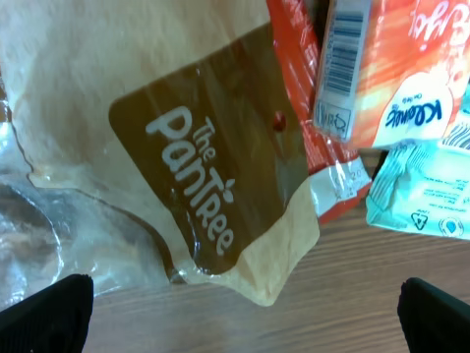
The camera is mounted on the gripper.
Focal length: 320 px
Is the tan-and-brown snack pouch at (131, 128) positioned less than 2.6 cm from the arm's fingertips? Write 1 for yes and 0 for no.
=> 0
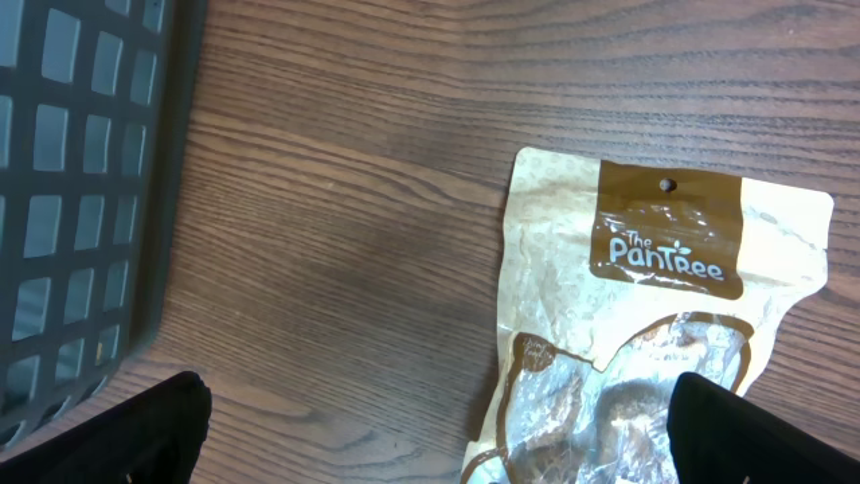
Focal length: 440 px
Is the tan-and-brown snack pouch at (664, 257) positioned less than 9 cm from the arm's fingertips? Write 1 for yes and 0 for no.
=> 0
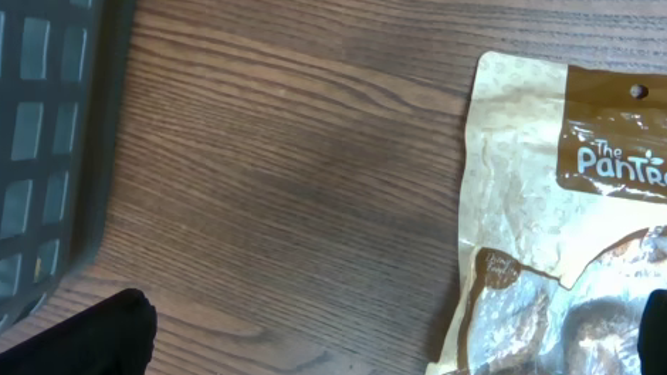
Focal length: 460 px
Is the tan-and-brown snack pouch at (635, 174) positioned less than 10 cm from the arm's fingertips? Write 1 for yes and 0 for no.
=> 0
